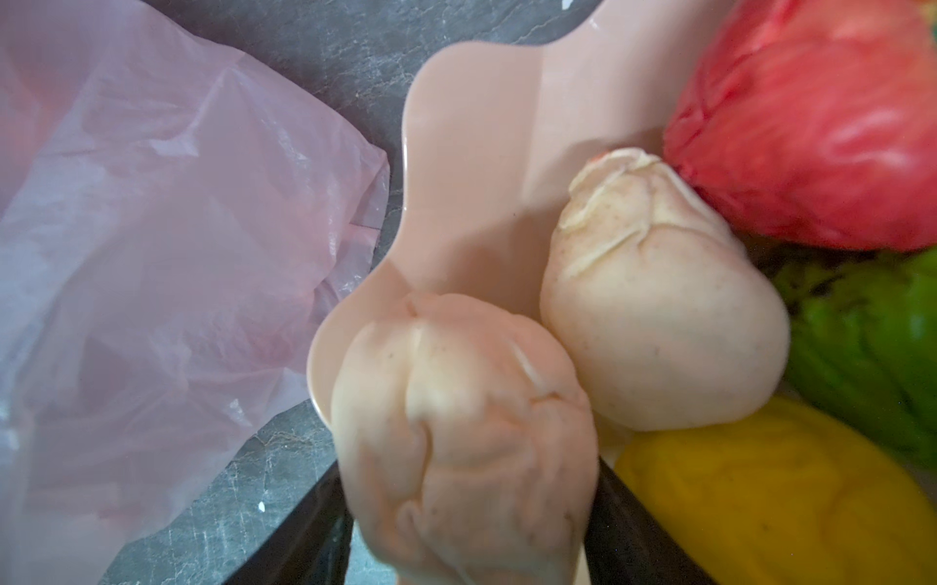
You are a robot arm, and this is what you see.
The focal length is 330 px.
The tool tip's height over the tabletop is 6.5 cm.
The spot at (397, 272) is 5.2 cm above the tabletop.
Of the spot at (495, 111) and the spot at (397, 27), the spot at (495, 111) is higher.
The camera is 16.1 cm above the tabletop.
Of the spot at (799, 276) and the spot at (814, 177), the spot at (799, 276) is lower.
